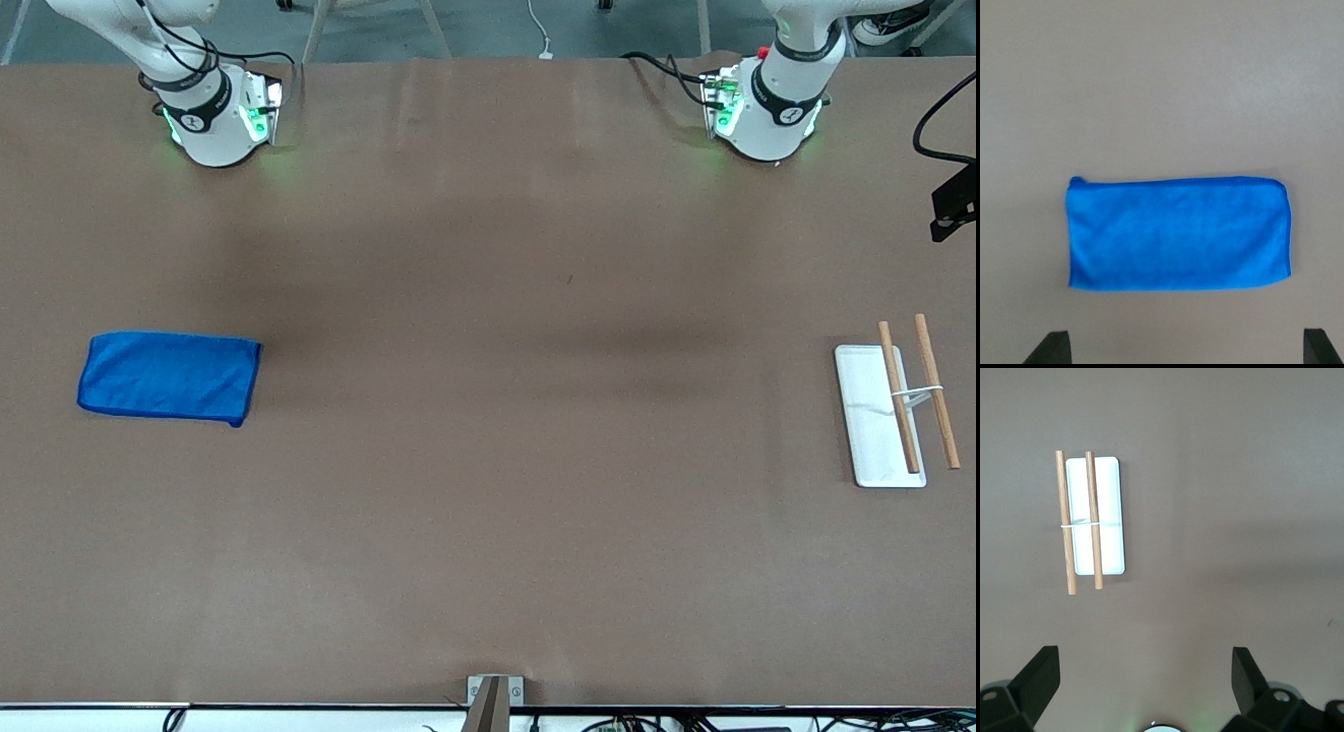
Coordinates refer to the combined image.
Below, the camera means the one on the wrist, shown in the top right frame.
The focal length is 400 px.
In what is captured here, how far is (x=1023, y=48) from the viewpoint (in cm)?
52.4

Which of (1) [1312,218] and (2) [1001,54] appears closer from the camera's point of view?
(1) [1312,218]

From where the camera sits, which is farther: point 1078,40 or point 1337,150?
point 1078,40

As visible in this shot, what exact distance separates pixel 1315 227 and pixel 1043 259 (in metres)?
0.37

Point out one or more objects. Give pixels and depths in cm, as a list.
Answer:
- towel (1178,235): 52.6 cm

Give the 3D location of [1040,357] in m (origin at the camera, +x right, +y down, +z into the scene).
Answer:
(-0.039, 0.057, 0.131)

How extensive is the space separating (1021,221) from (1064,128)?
0.460ft

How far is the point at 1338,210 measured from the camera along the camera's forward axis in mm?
488

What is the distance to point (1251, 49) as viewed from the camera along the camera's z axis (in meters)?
0.48

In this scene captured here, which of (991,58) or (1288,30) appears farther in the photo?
(991,58)

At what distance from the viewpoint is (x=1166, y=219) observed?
526 mm

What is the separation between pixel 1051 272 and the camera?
22.13 inches

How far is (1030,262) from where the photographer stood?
22.20 inches

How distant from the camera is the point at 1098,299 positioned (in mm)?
557

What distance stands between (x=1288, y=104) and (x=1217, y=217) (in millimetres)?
169

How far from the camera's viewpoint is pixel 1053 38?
0.52m

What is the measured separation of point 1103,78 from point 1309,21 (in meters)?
0.26

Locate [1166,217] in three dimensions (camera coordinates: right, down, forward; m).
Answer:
(0.008, 0.047, 0.525)
